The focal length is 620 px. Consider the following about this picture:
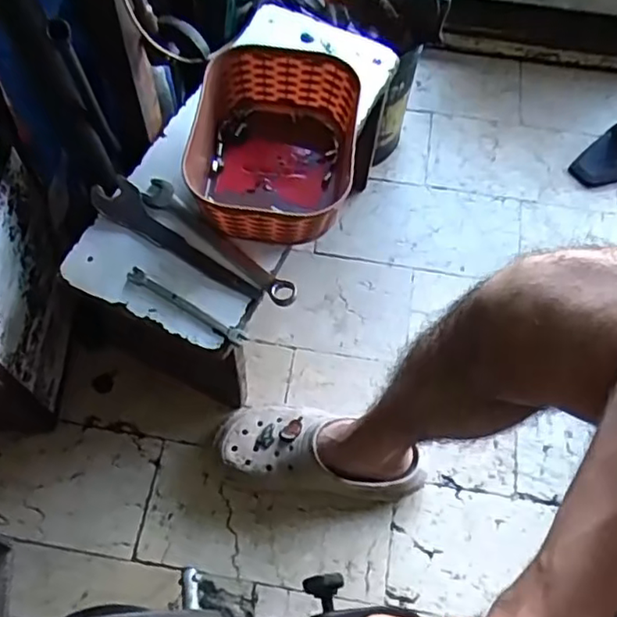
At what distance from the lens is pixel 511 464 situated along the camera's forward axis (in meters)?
0.79

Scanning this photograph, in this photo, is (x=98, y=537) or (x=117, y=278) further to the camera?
(x=98, y=537)

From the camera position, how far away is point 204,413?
2.646 ft

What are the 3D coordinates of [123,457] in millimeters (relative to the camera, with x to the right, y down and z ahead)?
(-233, 188, 770)

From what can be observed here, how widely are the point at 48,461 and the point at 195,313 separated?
32.7cm

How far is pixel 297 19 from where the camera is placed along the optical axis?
78.5 centimetres

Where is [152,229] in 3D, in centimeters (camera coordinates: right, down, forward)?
(-16.0, -8.1, 63.7)

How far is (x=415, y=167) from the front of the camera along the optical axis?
40.00 inches

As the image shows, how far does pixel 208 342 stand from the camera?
23.09 inches

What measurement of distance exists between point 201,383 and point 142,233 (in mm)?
262

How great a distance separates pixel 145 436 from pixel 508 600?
1.875 feet

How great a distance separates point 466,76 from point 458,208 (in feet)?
0.90

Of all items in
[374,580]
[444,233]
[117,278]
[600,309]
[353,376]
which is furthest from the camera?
[444,233]

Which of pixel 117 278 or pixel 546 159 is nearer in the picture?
pixel 117 278

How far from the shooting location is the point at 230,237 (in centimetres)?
63.3

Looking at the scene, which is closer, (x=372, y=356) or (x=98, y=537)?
(x=98, y=537)

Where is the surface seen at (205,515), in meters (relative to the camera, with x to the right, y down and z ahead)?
(-0.126, 0.251, 0.743)

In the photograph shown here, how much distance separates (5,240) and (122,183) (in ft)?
0.43

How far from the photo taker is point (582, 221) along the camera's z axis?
0.97m

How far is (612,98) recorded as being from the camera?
3.468ft

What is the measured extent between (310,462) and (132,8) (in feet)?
1.62

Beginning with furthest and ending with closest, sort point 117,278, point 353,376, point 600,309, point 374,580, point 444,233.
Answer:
1. point 444,233
2. point 353,376
3. point 374,580
4. point 117,278
5. point 600,309

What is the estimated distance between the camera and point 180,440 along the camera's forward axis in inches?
30.98
